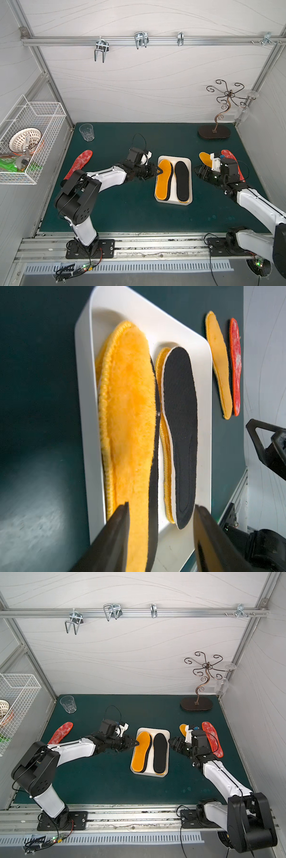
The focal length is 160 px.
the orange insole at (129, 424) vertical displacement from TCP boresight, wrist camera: up: 0.03 meters
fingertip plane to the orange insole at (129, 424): 0.05 meters
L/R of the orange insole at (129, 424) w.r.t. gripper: left
